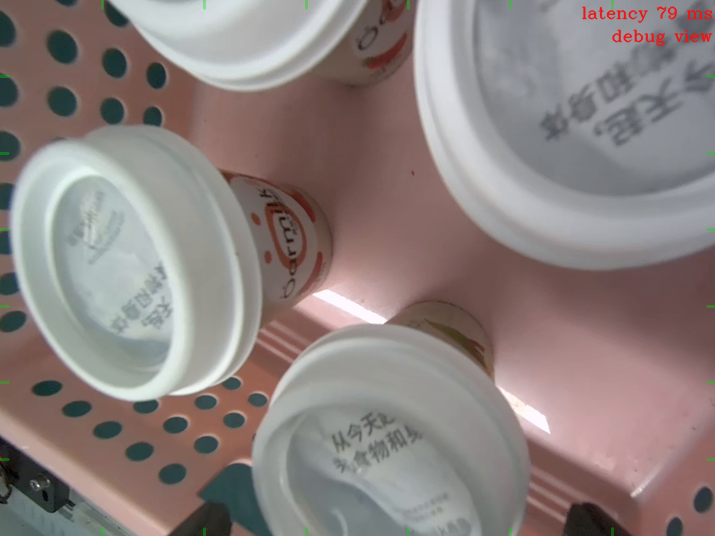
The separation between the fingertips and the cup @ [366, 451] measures 2.4cm.
